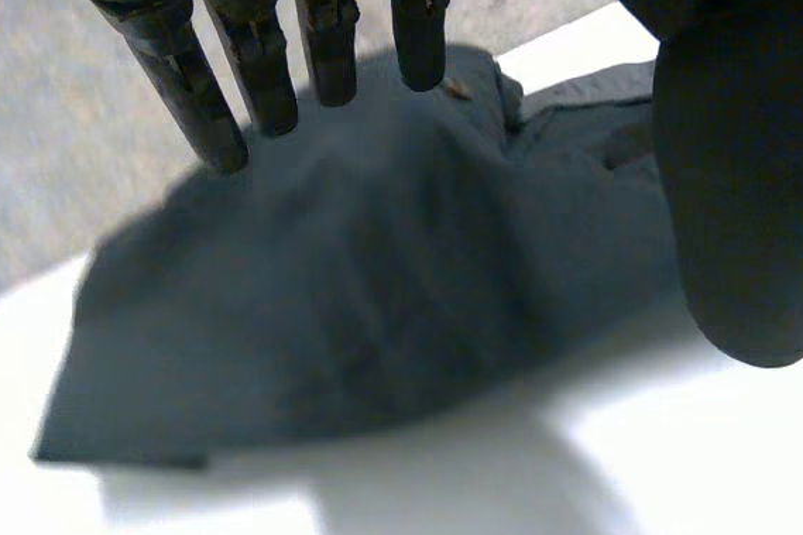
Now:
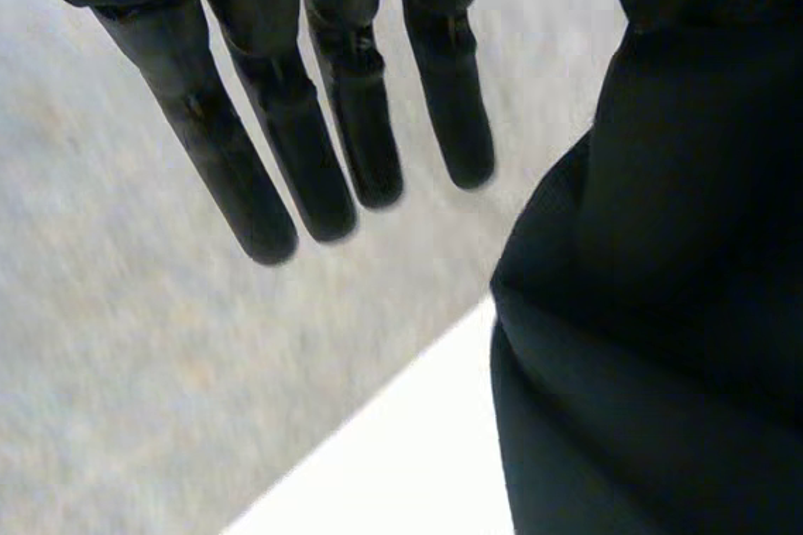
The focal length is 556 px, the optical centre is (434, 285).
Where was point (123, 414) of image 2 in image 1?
[14, 123]
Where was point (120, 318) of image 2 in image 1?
[19, 34]
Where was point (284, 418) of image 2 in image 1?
[161, 168]
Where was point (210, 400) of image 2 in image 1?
[97, 133]
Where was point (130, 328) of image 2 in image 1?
[28, 47]
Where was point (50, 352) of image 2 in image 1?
out of view
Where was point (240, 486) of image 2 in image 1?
[114, 214]
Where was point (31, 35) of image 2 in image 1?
out of view
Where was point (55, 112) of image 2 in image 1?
out of view
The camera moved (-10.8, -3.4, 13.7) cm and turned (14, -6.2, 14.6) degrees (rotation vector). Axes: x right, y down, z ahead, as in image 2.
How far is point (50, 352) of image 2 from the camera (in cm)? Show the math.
Match in image 1: out of view, so can't triangulate
Estimated depth ≈ 50.6 cm
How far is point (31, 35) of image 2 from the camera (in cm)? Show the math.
Match in image 1: out of view, so can't triangulate
Estimated depth ≈ 47.8 cm
